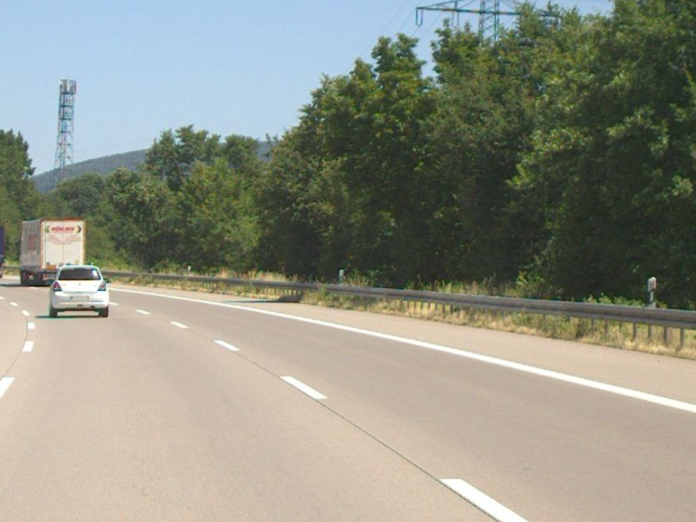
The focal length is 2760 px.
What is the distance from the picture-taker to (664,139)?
67.3 metres

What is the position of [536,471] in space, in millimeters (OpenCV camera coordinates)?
(1374, 1531, 20328)

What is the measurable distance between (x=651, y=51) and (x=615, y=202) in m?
5.70

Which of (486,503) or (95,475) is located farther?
(95,475)

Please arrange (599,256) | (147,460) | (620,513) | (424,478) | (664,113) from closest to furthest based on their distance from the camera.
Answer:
(620,513)
(424,478)
(147,460)
(664,113)
(599,256)

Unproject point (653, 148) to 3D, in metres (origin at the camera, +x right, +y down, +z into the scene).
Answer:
(7.37, -2.69, 67.24)

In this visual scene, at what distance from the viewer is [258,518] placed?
16610 millimetres

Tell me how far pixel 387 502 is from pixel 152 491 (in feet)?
5.47

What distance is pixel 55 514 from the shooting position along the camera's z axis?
55.1ft

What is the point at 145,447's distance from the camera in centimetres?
2280

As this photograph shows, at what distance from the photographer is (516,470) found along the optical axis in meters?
20.3

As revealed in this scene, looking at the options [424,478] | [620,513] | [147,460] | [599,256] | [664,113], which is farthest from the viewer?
[599,256]

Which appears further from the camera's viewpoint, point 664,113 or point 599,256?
point 599,256

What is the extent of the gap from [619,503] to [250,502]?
238cm

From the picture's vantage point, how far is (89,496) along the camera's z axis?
18040 millimetres

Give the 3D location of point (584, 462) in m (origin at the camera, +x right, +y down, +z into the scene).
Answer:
(1.82, 1.54, 21.39)

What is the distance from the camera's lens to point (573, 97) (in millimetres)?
73952

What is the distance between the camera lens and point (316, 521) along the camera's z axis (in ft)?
53.4

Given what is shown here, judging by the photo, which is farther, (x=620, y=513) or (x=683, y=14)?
(x=683, y=14)

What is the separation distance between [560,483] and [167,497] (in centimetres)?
303

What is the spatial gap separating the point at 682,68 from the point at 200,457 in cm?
4715

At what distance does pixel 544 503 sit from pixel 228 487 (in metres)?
2.28

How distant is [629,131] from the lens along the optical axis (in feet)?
229
